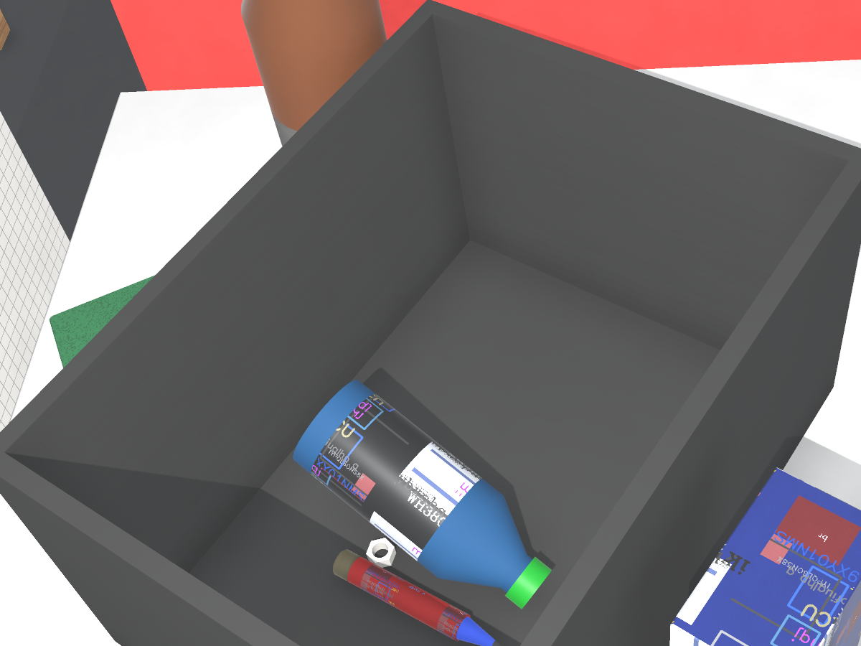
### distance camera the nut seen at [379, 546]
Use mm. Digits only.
834

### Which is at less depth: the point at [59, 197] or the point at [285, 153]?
point at [285, 153]

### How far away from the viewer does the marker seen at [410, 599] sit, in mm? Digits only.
794

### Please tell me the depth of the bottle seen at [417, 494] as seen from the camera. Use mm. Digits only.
774

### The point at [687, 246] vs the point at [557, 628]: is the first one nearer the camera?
no

